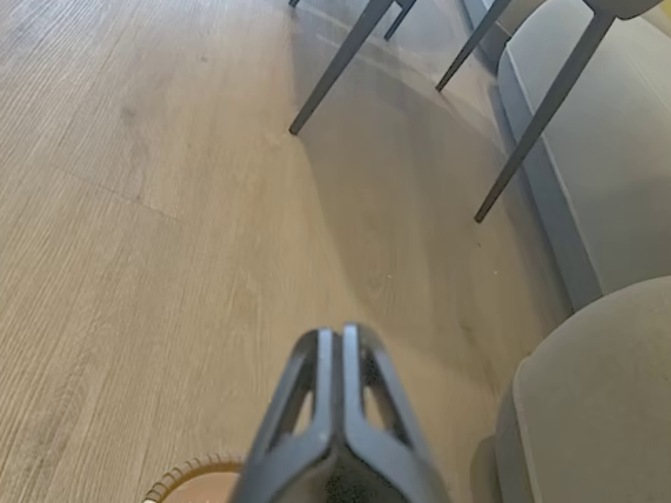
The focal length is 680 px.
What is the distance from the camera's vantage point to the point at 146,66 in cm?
100.8

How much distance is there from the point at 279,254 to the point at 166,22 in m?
0.494

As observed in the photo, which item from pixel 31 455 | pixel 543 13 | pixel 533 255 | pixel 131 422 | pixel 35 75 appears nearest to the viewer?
pixel 31 455

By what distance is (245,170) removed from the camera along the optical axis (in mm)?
959

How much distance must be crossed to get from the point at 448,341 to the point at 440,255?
0.600ft

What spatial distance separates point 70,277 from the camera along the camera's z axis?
685mm

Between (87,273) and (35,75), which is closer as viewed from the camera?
(87,273)

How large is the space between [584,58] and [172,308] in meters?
0.785

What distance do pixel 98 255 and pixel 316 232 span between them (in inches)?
12.51

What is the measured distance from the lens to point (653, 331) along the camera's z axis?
24.32 inches

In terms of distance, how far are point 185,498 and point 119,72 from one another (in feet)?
2.264

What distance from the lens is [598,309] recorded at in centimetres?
69.2

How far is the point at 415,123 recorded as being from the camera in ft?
4.438

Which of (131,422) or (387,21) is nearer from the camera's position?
(131,422)

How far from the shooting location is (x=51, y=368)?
1.988 ft

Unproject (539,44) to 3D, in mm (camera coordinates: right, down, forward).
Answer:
(474, -483, 1559)

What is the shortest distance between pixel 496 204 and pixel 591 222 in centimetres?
21.1

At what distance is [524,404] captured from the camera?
72.0 cm

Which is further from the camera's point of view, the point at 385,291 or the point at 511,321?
the point at 511,321

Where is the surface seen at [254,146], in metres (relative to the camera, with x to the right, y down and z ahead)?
(-0.121, -0.156, 1.009)

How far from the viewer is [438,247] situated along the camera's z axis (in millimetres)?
1085

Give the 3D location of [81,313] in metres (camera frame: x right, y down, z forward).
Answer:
(-0.248, 0.061, 0.664)

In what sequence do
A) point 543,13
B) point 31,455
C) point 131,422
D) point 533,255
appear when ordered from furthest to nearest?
point 543,13
point 533,255
point 131,422
point 31,455
